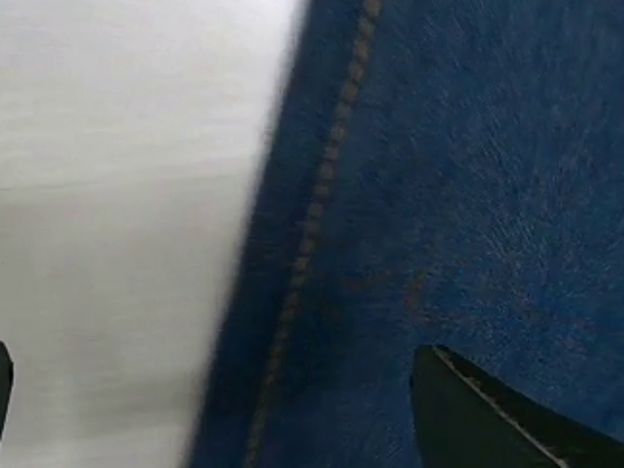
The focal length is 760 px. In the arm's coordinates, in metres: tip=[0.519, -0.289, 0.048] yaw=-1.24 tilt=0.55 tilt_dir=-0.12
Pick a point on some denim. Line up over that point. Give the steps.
Denim: pixel (567, 153)
Going straight down, the gripper lands at: (180, 301)
Offset right in the image ≈ 0.095 m
Offset up in the image ≈ 0.030 m
Image right, in the arm's axes = (cos(yaw), sin(yaw)) = (cos(-1.24), sin(-1.24)) = (0.325, -0.946)
Image up, in the arm's axes = (-sin(yaw), cos(yaw)) = (0.946, 0.325)
Move = offset right × image right + offset up × image up = 0.095 × (0.325, -0.946) + 0.030 × (0.946, 0.325) = (0.059, -0.080) m
Target = tip + move = (0.519, -0.289) + (0.059, -0.080) = (0.578, -0.369) m
Length of the move = √(0.059² + (-0.080)²) = 0.099 m
Lined up to begin with (within 0.02 m)? 0.099 ≥ 0.02, so no
